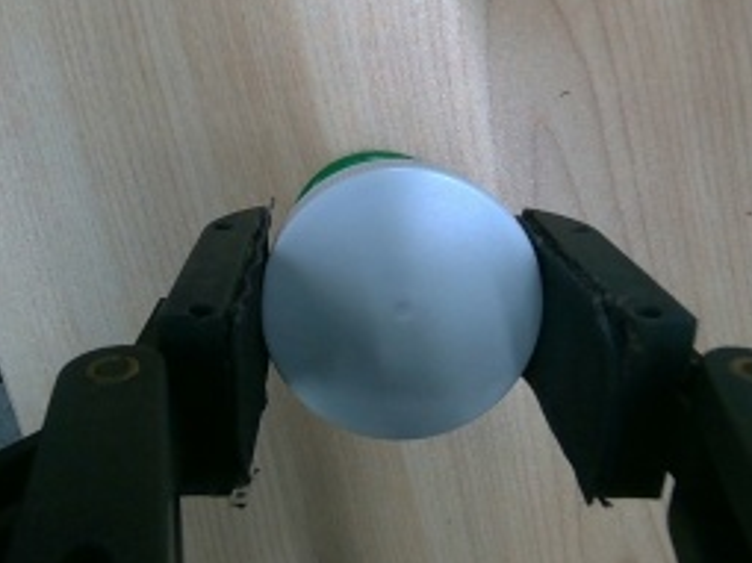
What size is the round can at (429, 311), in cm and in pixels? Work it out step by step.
Real size ≈ 3.9 cm
Endpoints: (269, 258), (535, 346)
Size in the image = sqrt((535 - 269)^2 + (346 - 258)^2) = 280 px
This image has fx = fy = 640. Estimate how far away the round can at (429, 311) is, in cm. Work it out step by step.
Depth = focal length * real size / size in the image = 640 * 3.9 / 280 = 8.9 cm
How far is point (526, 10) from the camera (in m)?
0.134
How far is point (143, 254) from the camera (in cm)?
14.3
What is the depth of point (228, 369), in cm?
7.4
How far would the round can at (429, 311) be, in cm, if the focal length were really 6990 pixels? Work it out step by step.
Depth = focal length * real size / size in the image = 6990 * 3.9 / 280 = 97.4 cm
